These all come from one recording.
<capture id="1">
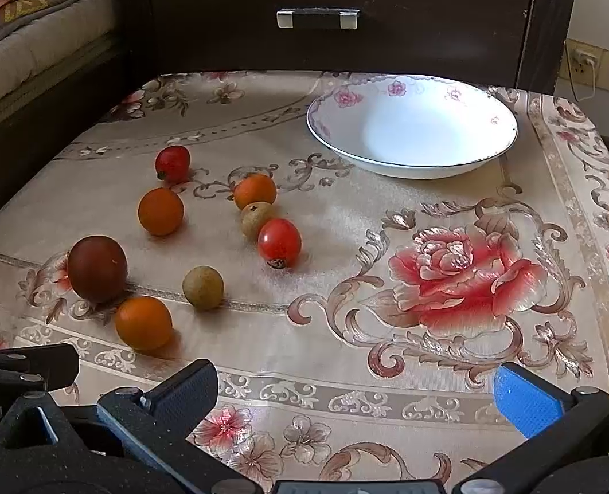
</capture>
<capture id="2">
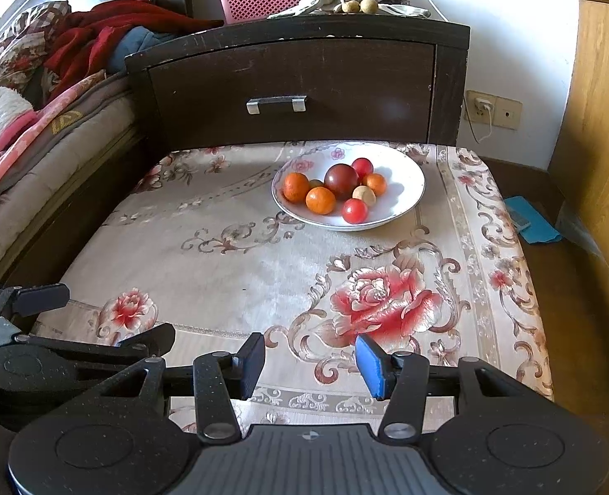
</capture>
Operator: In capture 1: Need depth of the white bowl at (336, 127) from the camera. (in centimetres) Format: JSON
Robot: {"value_cm": 37.9}
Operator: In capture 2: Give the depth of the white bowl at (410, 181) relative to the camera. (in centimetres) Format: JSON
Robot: {"value_cm": 36.1}
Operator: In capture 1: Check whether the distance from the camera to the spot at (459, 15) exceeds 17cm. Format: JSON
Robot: {"value": true}
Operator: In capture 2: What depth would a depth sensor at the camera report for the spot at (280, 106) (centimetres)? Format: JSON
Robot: {"value_cm": 42.8}
